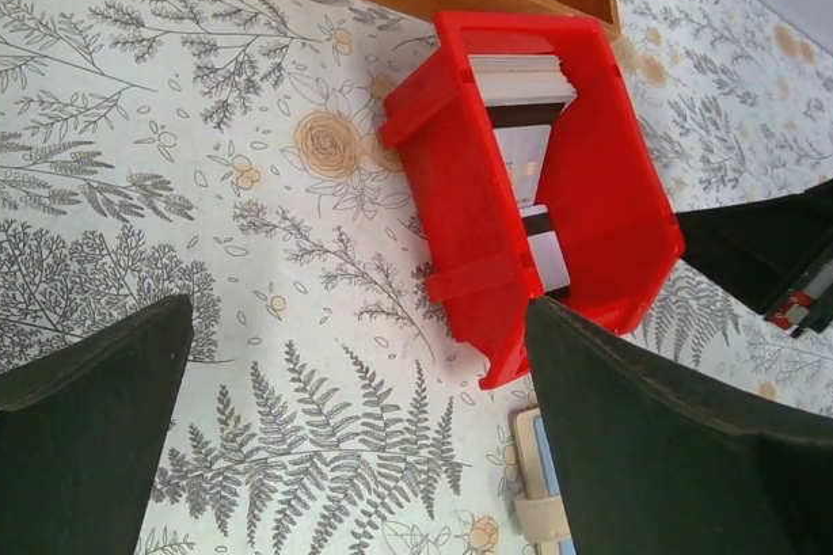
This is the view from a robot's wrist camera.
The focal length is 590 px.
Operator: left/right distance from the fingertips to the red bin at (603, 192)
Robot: 140 mm right
